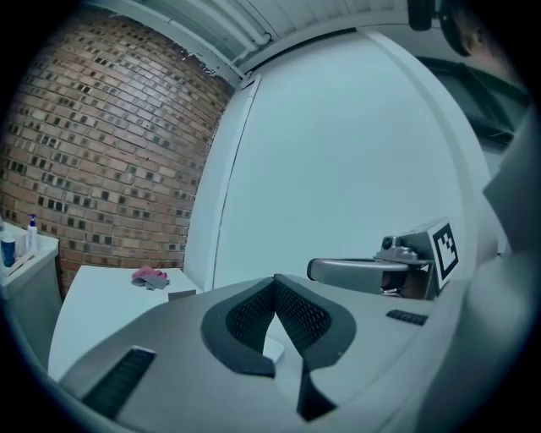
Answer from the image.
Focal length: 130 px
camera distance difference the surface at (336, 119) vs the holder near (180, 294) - 4 inches
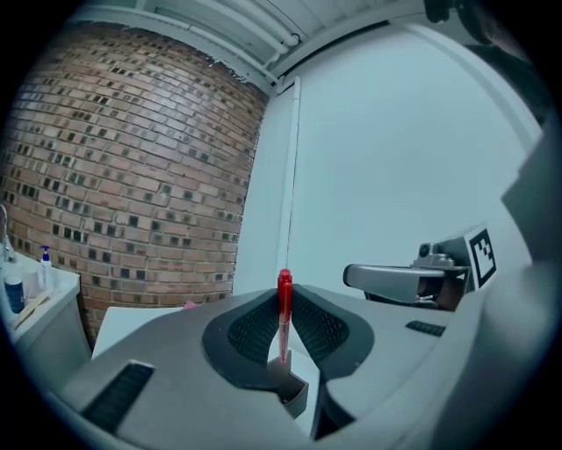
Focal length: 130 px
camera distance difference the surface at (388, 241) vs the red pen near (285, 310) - 8 inches
